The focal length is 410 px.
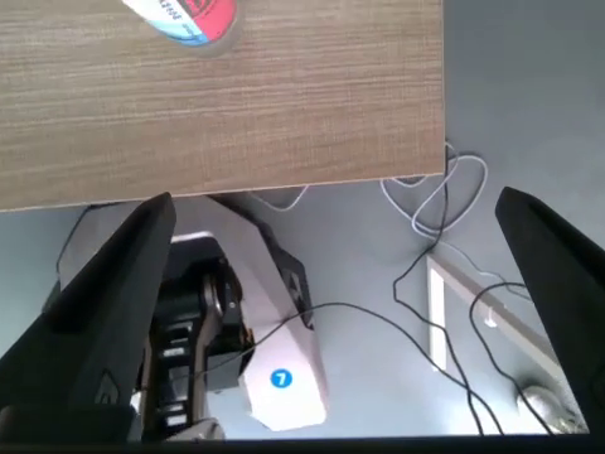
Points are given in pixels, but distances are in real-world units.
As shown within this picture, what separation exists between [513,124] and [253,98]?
97.0 cm

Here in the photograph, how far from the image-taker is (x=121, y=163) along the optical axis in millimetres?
315

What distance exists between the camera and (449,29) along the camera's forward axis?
1017 mm

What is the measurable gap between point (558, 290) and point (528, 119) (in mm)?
1139

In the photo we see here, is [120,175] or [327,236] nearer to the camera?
[120,175]

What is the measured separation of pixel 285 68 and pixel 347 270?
84.1 centimetres

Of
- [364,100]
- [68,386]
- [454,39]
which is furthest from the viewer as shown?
[454,39]

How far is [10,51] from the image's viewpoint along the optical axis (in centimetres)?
29.6

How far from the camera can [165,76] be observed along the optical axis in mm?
305

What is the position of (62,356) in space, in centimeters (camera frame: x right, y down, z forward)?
(-4.2, 2.2, 7.1)

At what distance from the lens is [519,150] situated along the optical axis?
1.077 m

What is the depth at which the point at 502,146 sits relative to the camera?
1075 mm

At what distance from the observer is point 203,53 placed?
29.0 cm

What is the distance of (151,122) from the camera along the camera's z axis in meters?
0.311

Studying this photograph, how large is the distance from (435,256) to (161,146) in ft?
3.000

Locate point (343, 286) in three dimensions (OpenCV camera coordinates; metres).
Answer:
(0.112, 0.159, 1.112)

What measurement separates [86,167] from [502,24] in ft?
3.518

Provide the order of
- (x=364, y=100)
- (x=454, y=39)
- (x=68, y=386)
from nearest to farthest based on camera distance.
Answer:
(x=68, y=386)
(x=364, y=100)
(x=454, y=39)

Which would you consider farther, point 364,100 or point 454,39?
point 454,39

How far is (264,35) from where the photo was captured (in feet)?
0.993

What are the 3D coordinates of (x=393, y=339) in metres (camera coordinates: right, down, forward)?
(0.254, 0.311, 1.143)

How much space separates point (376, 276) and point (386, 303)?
0.081 meters

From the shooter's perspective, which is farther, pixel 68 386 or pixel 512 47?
pixel 512 47
